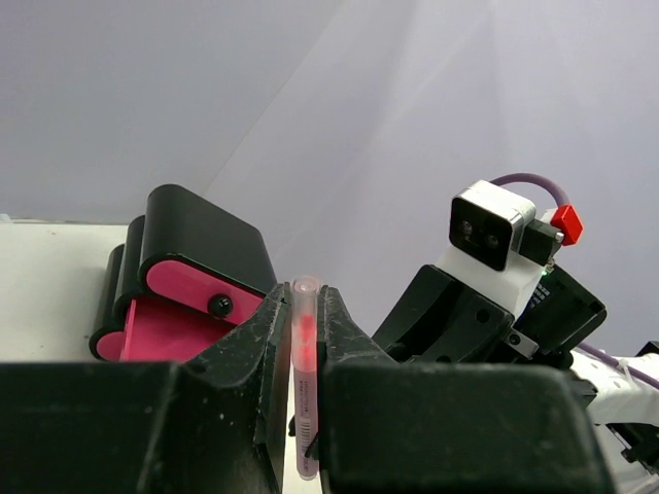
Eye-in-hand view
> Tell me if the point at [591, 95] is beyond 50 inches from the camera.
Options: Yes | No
No
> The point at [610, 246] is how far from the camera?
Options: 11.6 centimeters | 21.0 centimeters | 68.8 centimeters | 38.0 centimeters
68.8 centimeters
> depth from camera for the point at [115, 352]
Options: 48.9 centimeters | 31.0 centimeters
48.9 centimeters
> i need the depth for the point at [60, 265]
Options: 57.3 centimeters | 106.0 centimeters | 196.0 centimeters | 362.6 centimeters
57.3 centimeters
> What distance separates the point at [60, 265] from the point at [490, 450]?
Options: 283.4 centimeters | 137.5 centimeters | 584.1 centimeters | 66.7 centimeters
66.7 centimeters
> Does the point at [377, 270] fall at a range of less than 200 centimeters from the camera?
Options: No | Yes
Yes
